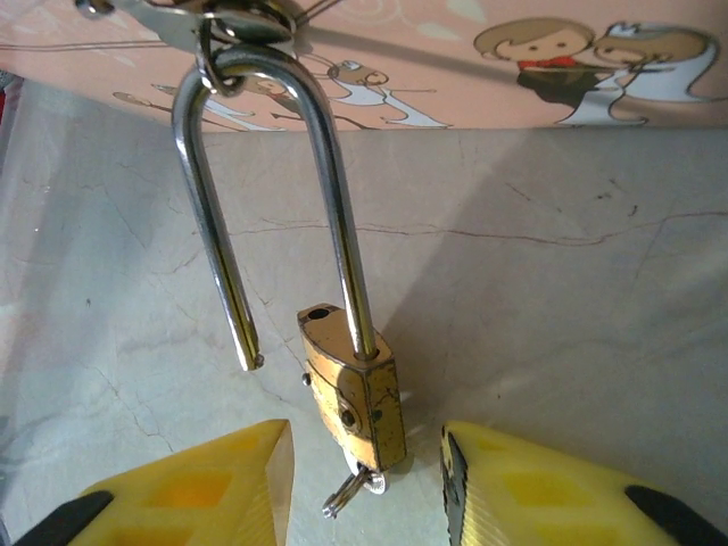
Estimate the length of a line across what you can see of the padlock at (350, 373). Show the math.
Real size ≈ 3.5 cm
Endpoints: (341, 308), (365, 466)
Size in pixels = √((365 − 341)² + (466 − 308)²) = 160 px
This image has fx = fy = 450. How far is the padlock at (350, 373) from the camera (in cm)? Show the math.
Depth = focal length × real size / size in pixels = 450 × 3.5 / 160 = 9.8 cm
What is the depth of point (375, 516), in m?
0.108
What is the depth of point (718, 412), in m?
0.069
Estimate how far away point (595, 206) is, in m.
0.081
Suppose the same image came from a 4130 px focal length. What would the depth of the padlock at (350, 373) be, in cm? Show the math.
Depth = focal length × real size / size in pixels = 4130 × 3.5 / 160 = 90.3 cm
